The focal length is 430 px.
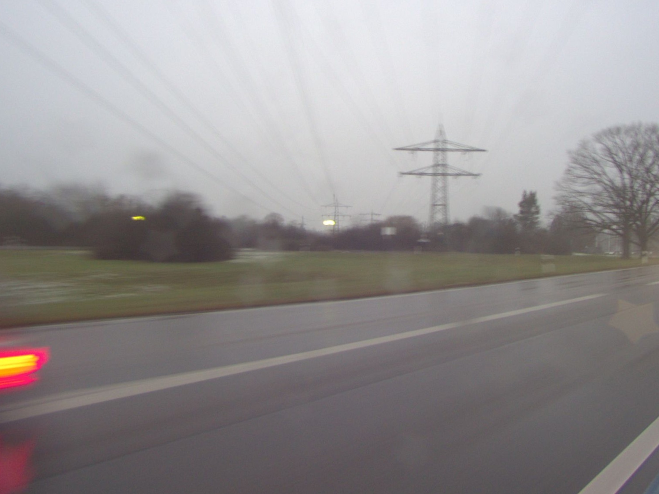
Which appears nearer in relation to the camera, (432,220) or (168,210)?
(168,210)

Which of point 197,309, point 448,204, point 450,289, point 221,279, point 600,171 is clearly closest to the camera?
point 197,309

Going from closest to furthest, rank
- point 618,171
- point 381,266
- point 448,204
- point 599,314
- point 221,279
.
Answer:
1. point 599,314
2. point 221,279
3. point 381,266
4. point 618,171
5. point 448,204

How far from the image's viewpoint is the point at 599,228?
5397cm

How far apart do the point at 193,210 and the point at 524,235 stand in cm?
5986

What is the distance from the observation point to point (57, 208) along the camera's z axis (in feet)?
174

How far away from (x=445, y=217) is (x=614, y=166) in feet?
89.2

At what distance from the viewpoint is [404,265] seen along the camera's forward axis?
38.1 m

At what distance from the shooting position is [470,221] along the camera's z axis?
72637 mm

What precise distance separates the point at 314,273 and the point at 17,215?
41.3 meters

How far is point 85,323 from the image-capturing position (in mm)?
8779

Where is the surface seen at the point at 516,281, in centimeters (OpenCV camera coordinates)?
(769, 137, 1751)

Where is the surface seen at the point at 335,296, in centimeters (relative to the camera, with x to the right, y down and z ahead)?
(18, 139, 1273)

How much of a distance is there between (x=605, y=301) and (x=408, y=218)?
59.9 m

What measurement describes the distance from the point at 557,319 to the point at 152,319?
828 cm

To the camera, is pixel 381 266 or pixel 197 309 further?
pixel 381 266

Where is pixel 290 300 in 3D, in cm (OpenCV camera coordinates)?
(-107, 140, 1182)

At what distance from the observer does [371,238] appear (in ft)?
223

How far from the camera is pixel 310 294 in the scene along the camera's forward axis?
1287 centimetres

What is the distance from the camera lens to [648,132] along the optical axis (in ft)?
156

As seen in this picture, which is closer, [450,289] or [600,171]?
[450,289]

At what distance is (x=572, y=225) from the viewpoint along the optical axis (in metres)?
52.7

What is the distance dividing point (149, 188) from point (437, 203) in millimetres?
47542
